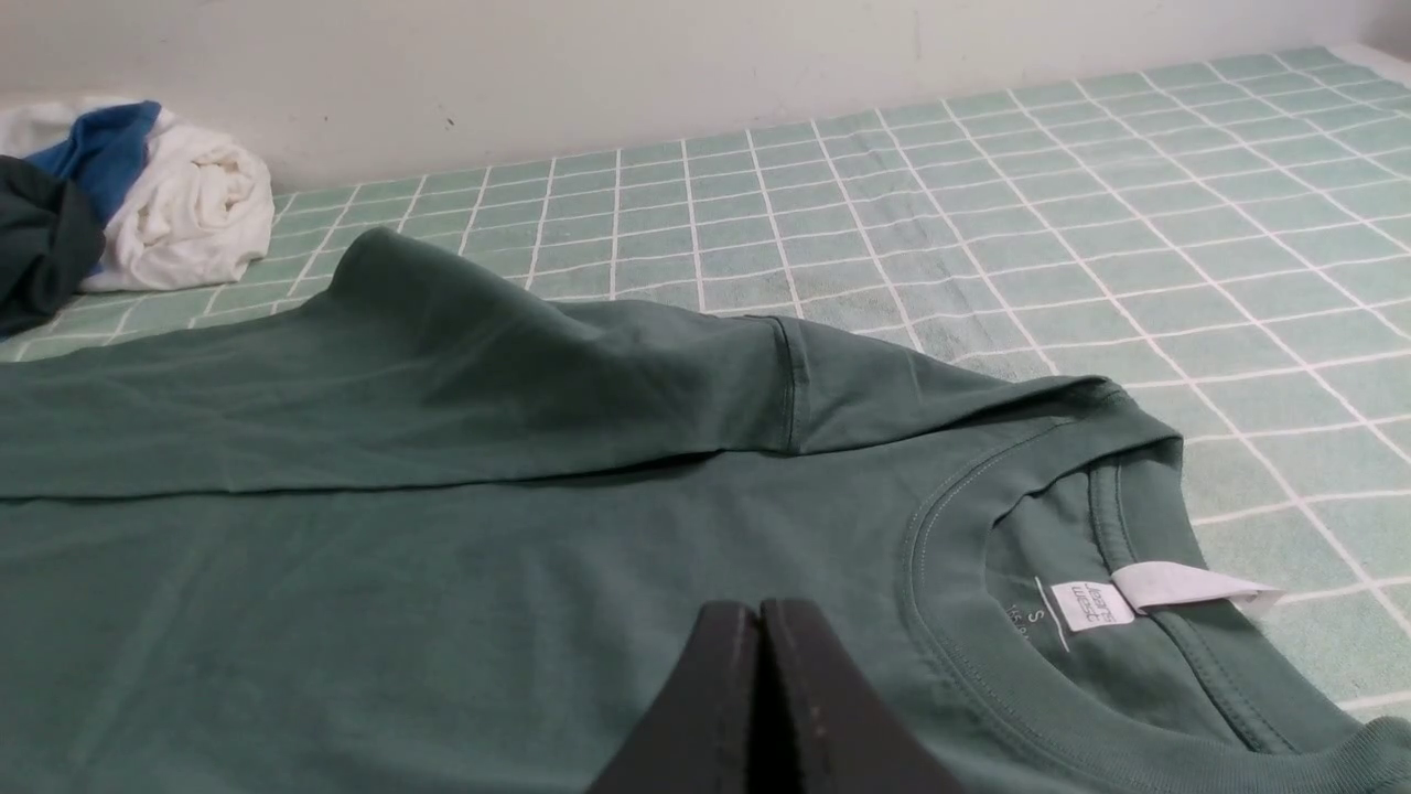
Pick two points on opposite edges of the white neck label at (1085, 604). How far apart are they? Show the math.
True span ≈ 2.0 cm
Opposite edges: (1059, 609), (1123, 598)
Apparent span = √((1123 - 1059)² + (609 - 598)²) = 65 px
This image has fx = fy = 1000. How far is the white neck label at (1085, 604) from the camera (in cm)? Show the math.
Distance from the camera = focal length · true span / apparent span = 1000 · 2.0 / 65 = 30.8 cm
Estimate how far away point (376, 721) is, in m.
0.316
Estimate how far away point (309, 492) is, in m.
0.426
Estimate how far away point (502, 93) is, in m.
0.741
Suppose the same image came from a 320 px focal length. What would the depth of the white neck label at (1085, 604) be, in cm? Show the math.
Distance from the camera = focal length · true span / apparent span = 320 · 2.0 / 65 = 9.8 cm
